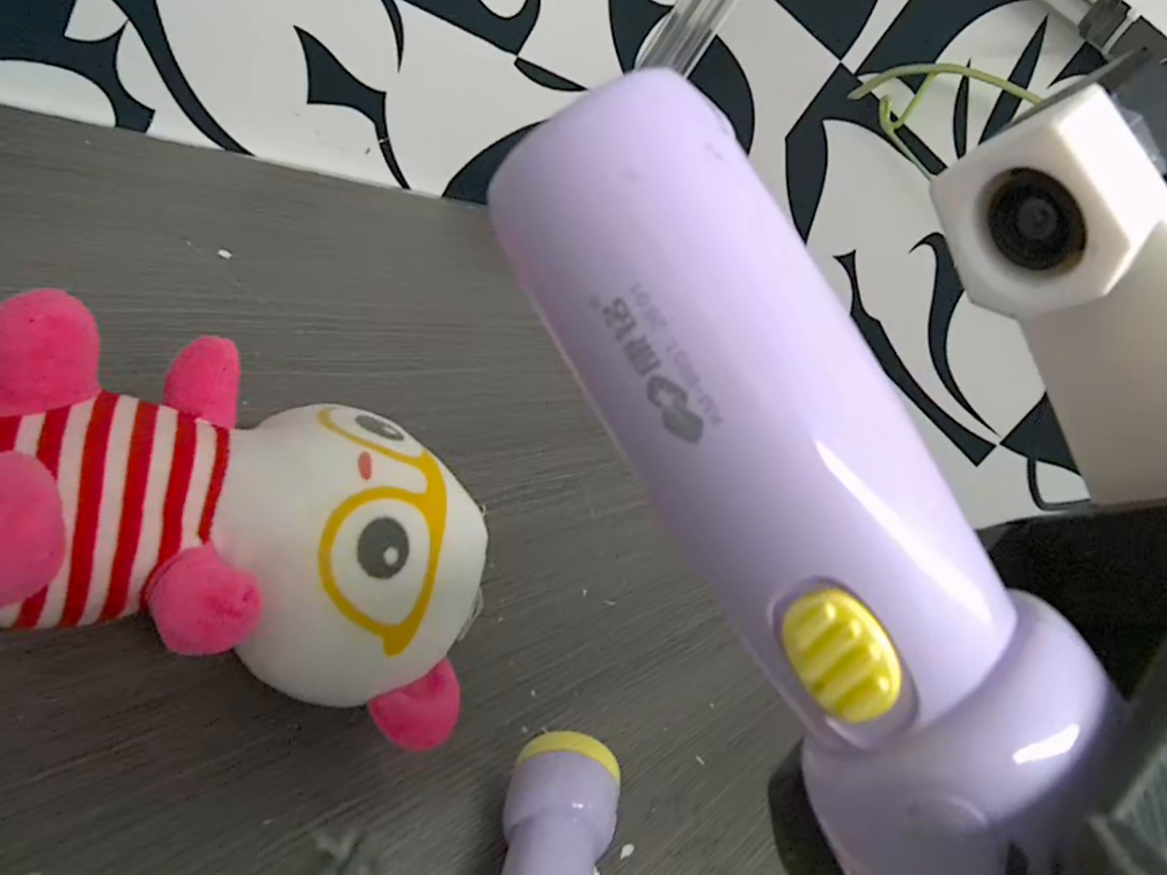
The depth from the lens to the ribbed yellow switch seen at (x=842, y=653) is 0.11 m.
